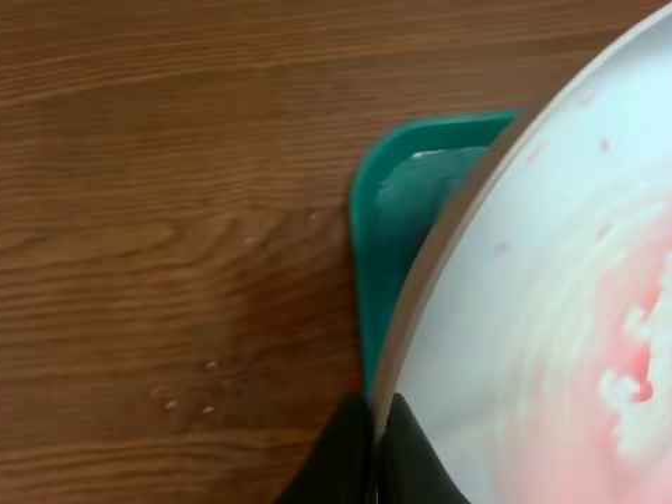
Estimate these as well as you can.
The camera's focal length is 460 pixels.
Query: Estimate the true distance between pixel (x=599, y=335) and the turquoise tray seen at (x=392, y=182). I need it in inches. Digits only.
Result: 6.6
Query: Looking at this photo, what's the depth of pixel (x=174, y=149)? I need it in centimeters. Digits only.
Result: 27.9
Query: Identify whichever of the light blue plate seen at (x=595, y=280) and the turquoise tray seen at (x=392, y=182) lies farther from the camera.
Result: turquoise tray
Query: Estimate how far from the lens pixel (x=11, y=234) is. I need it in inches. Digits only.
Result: 11.2
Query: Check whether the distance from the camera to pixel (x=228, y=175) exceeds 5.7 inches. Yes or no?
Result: yes
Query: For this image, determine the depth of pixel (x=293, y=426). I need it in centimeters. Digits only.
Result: 26.3
